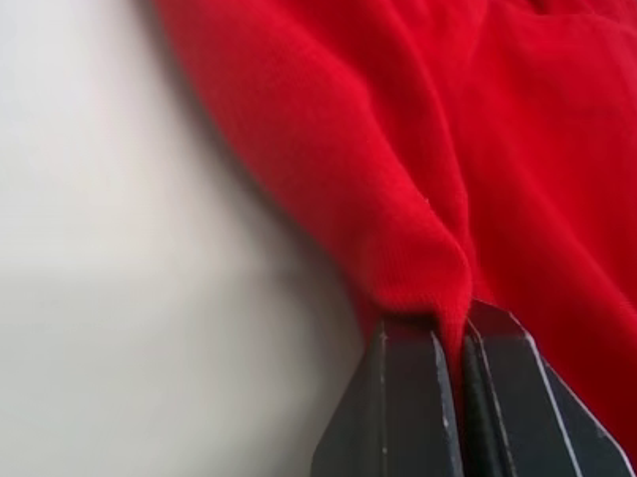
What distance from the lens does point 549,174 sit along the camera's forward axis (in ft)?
0.416

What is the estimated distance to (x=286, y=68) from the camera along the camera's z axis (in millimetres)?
96

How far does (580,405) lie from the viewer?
0.065 meters

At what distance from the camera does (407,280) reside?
7.9 centimetres

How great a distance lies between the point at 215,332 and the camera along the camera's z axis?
0.311ft

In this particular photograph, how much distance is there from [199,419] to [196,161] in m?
0.043

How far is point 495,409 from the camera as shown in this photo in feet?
0.208

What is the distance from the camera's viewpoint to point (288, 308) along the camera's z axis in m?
0.101

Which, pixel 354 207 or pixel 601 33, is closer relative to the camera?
pixel 354 207

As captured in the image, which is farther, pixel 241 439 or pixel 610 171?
pixel 610 171

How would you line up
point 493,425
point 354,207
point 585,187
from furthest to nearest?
point 585,187, point 354,207, point 493,425

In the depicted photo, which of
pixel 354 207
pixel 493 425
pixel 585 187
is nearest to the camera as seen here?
pixel 493 425

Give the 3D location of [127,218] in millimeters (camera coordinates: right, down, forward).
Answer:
(-29, -3, 97)

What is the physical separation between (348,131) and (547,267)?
0.146 ft

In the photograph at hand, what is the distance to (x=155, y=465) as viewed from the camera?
0.083 meters

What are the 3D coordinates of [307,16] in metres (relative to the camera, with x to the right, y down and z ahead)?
(-0.002, -0.038, 0.109)

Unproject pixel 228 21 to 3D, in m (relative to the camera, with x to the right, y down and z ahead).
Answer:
(-0.014, -0.034, 0.100)

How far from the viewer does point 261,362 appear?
96 millimetres

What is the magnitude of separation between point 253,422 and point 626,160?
0.099 metres

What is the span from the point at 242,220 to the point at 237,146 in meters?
0.014

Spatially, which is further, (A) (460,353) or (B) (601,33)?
(B) (601,33)

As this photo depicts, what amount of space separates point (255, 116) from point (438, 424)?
0.178 feet
